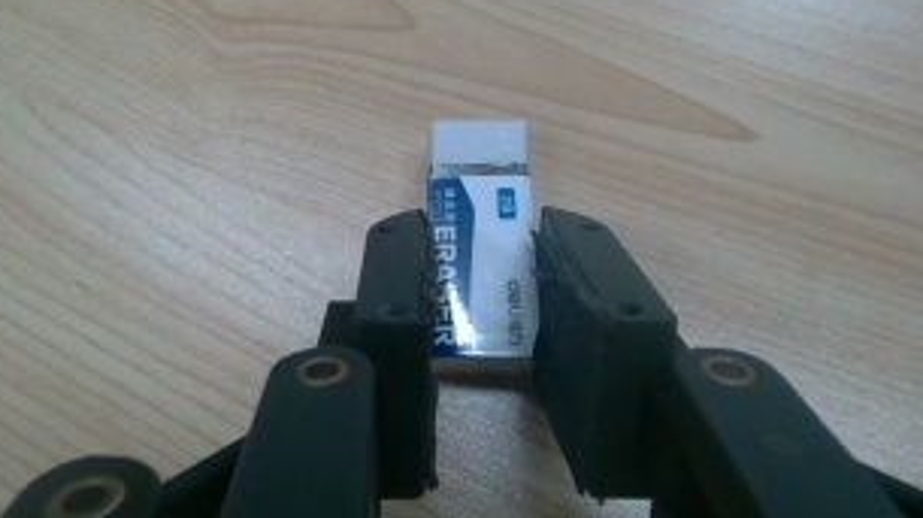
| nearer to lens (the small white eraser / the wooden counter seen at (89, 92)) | The small white eraser |
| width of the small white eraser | 0.5 inches |
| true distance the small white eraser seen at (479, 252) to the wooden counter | 3.8 inches |
